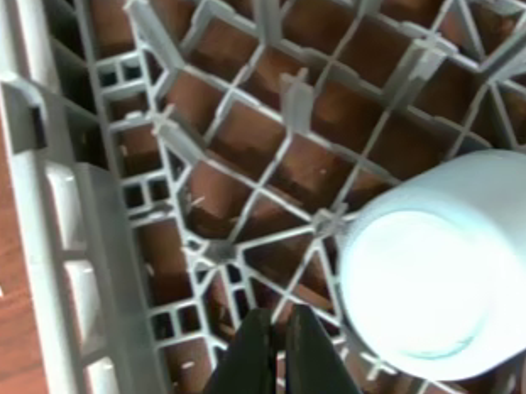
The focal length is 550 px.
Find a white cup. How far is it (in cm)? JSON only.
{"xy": [472, 249], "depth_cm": 15.6}
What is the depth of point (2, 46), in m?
0.209
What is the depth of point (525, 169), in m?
0.188
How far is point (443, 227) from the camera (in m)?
0.158
